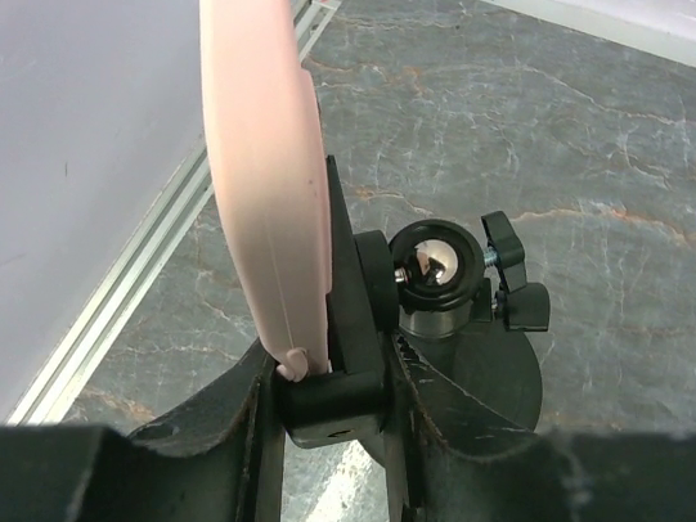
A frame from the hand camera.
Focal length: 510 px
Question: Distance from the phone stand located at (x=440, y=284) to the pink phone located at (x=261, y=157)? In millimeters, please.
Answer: Approximately 94 mm.

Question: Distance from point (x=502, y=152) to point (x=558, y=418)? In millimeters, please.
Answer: Approximately 172 mm.

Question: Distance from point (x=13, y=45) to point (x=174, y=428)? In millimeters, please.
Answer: Approximately 298 mm.

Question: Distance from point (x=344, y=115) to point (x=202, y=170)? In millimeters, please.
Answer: Approximately 117 mm.

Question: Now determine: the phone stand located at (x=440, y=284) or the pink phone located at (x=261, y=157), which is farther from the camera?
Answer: The phone stand.

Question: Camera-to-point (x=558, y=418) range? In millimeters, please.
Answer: Approximately 280 mm.

